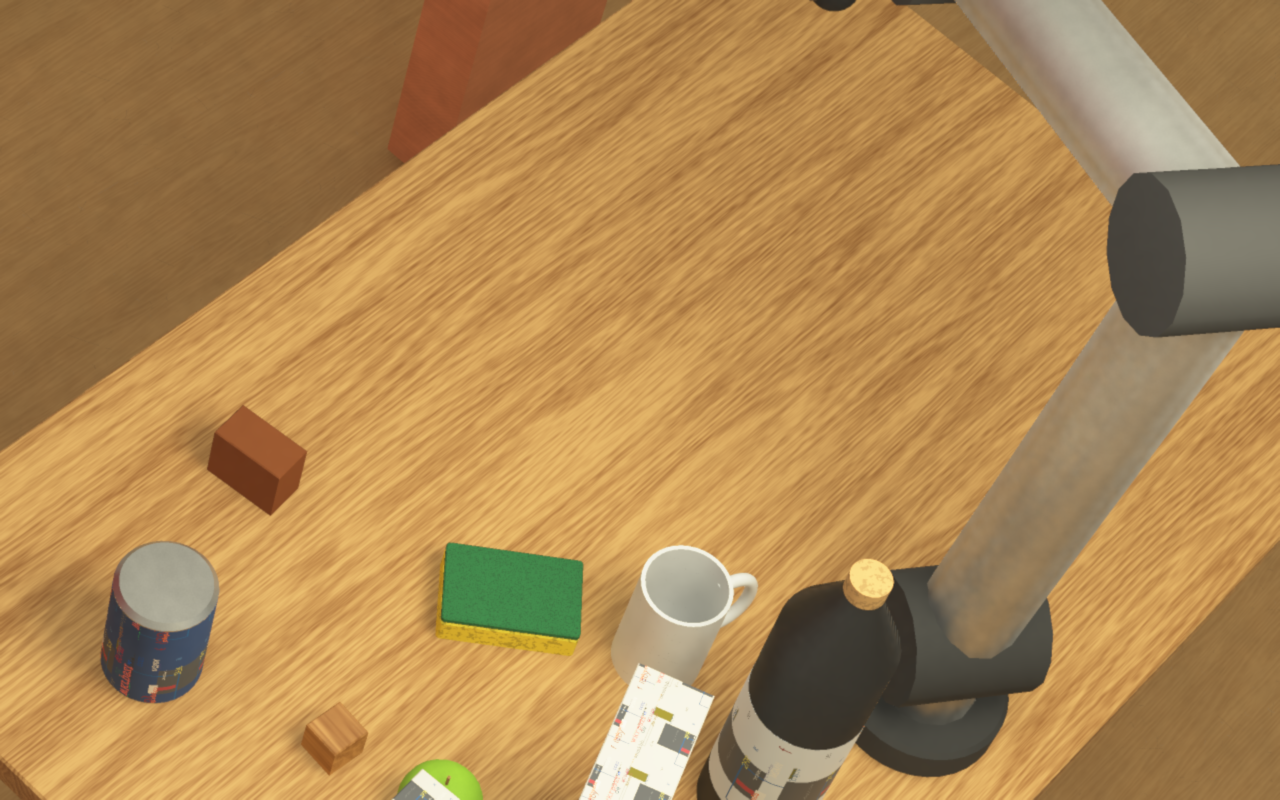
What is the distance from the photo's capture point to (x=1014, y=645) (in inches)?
89.89

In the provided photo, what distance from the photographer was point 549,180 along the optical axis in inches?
103.36

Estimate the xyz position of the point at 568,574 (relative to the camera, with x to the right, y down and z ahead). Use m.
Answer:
(-0.054, 0.131, 2.367)

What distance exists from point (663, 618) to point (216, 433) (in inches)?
14.34

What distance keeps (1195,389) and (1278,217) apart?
0.520ft

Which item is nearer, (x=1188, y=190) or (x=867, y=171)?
(x=1188, y=190)

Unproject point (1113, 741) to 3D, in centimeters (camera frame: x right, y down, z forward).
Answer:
(52.3, 37.7, 347.2)

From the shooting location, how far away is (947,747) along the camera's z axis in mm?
2349

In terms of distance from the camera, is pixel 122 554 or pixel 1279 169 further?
pixel 122 554

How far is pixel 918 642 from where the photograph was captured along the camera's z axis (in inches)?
88.89

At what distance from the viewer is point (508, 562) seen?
236.2 centimetres

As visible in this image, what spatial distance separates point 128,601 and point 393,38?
175.1 cm

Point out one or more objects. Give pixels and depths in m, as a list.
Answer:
- can (159, 621): 2.173 m
- sponge (509, 599): 2.343 m

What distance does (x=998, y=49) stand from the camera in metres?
2.093

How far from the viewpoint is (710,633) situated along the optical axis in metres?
2.299

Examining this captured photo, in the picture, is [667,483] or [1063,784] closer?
[667,483]

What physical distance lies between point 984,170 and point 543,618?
0.657 metres

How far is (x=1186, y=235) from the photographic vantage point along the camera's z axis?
6.036 feet
